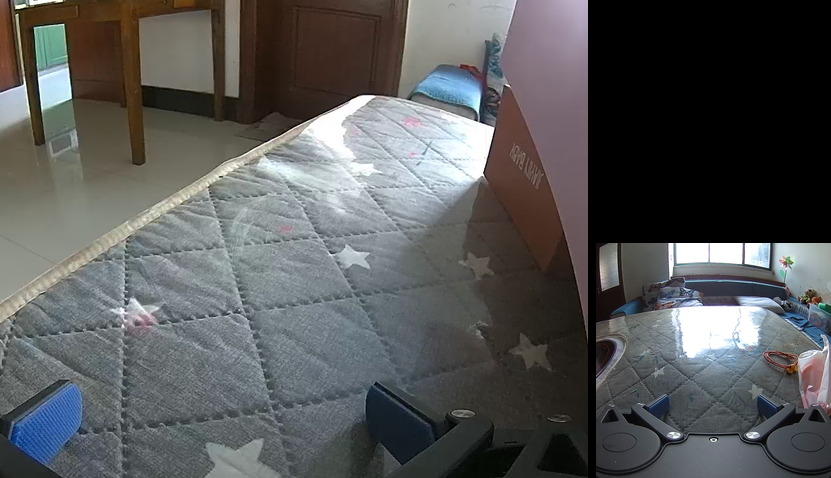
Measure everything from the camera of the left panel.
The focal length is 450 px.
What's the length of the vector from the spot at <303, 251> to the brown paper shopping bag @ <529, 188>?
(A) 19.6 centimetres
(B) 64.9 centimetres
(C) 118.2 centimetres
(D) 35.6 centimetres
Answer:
A
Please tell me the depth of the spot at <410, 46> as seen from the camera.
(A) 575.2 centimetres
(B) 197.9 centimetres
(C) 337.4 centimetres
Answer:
B
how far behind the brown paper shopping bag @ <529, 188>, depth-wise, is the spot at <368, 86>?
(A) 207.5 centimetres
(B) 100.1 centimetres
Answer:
A
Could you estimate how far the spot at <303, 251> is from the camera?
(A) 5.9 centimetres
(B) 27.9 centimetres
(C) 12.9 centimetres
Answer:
B
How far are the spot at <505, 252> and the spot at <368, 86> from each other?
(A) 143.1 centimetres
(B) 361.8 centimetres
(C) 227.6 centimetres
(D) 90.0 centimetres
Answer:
C
